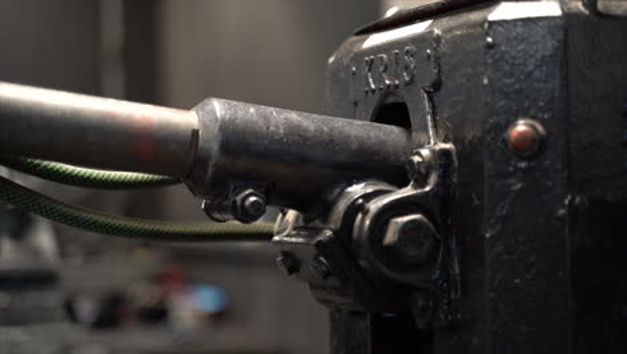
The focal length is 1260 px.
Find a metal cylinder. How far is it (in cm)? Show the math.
Position in the image: (291, 154)
Edge pixels: (197, 152), (409, 154)
Size in the image = √((409 - 197)² + (154 - 152)²) = 212 px
Actual size ≈ 11.8 cm
Depth = focal length · actual size / size in the image = 1260 · 11.8 / 212 = 70.1 cm
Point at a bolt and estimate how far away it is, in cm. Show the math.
Position in the image: (411, 239)
Edge pixels: (387, 227), (436, 251)
Size in the image = √((436 - 387)² + (251 - 227)²) = 55 px
Actual size ≈ 2.9 cm
Depth = focal length · actual size / size in the image = 1260 · 2.9 / 55 = 66.4 cm
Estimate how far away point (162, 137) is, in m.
0.679
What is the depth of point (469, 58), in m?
0.694
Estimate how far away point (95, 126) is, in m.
0.665
